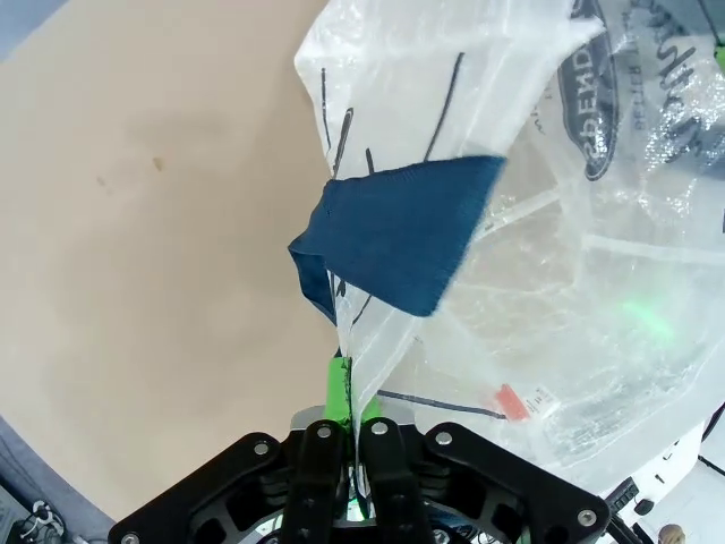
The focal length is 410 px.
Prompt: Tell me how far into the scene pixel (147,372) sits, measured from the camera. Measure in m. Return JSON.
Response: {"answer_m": 0.37}

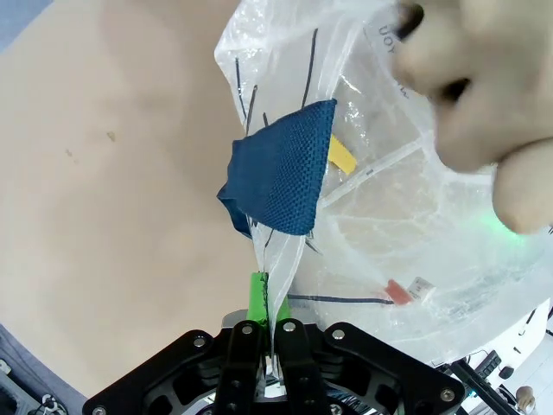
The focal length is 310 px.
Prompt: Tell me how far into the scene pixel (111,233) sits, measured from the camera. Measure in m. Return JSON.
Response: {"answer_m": 0.35}

